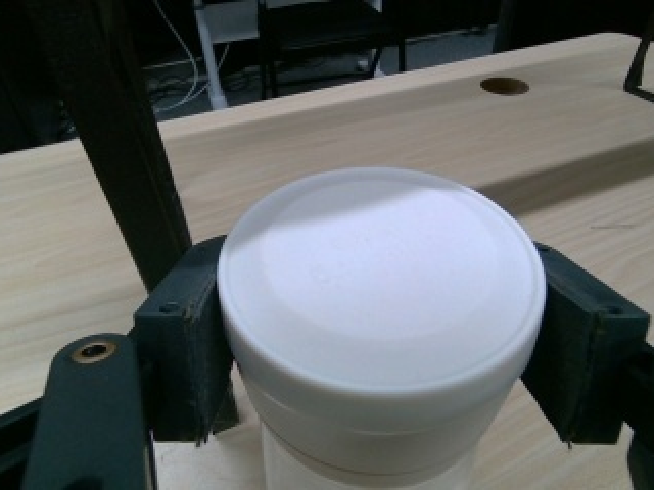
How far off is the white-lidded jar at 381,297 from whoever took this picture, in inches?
2.4
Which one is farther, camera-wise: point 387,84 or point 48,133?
point 48,133
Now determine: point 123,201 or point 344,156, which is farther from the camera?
point 344,156
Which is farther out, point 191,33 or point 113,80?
point 191,33
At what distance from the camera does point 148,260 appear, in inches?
4.8
